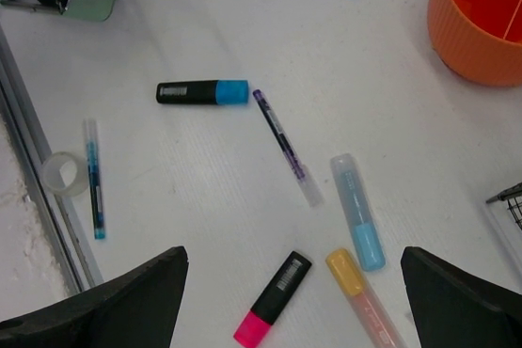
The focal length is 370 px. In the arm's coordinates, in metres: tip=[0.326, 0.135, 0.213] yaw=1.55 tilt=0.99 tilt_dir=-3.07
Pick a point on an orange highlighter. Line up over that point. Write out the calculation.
Orange highlighter: at (380, 328)
Where the gripper would land: (327, 254)
Error right in the image ≈ 0.049 m
Error up in the image ≈ -0.069 m
Image right, in the arm's axes = (cos(yaw), sin(yaw)) = (cos(1.55), sin(1.55)) = (0.021, 1.000)
Image up, in the arm's axes = (-sin(yaw), cos(yaw)) = (-1.000, 0.021)
Move = error right × image right + error up × image up = 0.049 × (0.021, 1.000) + (-0.069) × (-1.000, 0.021) = (0.070, 0.048) m
Target = tip + move = (0.326, 0.135) + (0.070, 0.048) = (0.396, 0.183) m
Distance to move = √(0.070² + 0.048²) = 0.085 m
Already lined up (within 0.02 m)? 0.085 ≥ 0.02, so no
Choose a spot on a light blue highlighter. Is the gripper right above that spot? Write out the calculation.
Light blue highlighter: at (346, 177)
Where the gripper would land: (327, 254)
Error right in the image ≈ 0.021 m
Error up in the image ≈ 0.077 m
Image right, in the arm's axes = (cos(yaw), sin(yaw)) = (cos(1.55), sin(1.55)) = (0.021, 1.000)
Image up, in the arm's axes = (-sin(yaw), cos(yaw)) = (-1.000, 0.021)
Move = error right × image right + error up × image up = 0.021 × (0.021, 1.000) + 0.077 × (-1.000, 0.021) = (-0.077, 0.023) m
Target = tip + move = (0.326, 0.135) + (-0.077, 0.023) = (0.249, 0.158) m
Distance to move = √((-0.077)² + 0.023²) = 0.080 m
Lined up (within 0.02 m)? 0.080 ≥ 0.02, so no
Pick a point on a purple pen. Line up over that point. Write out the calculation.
Purple pen: at (308, 187)
Where the gripper would land: (327, 254)
Error right in the image ≈ -0.017 m
Error up in the image ≈ 0.069 m
Image right, in the arm's axes = (cos(yaw), sin(yaw)) = (cos(1.55), sin(1.55)) = (0.021, 1.000)
Image up, in the arm's axes = (-sin(yaw), cos(yaw)) = (-1.000, 0.021)
Move = error right × image right + error up × image up = -0.017 × (0.021, 1.000) + 0.069 × (-1.000, 0.021) = (-0.069, -0.016) m
Target = tip + move = (0.326, 0.135) + (-0.069, -0.016) = (0.257, 0.119) m
Distance to move = √((-0.069)² + (-0.016)²) = 0.071 m
Already lined up (within 0.02 m)? 0.071 ≥ 0.02, so no
